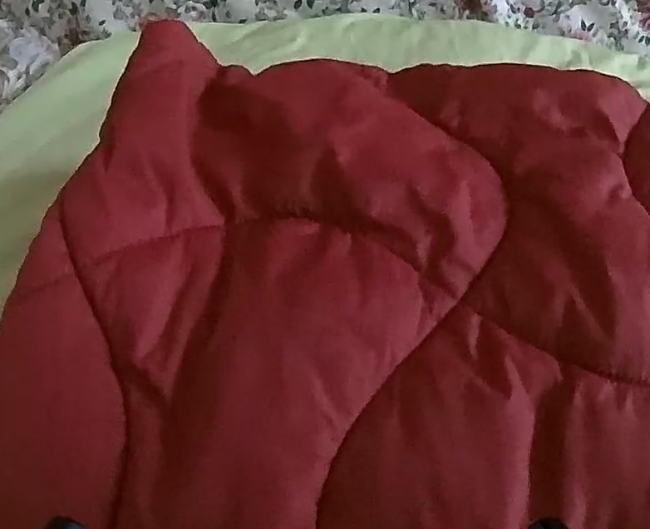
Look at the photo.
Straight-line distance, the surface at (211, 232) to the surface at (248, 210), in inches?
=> 0.7
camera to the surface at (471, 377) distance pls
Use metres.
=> 0.145
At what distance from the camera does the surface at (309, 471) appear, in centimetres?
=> 12.9
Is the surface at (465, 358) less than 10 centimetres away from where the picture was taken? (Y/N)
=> N
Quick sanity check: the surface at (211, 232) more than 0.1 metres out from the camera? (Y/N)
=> Y
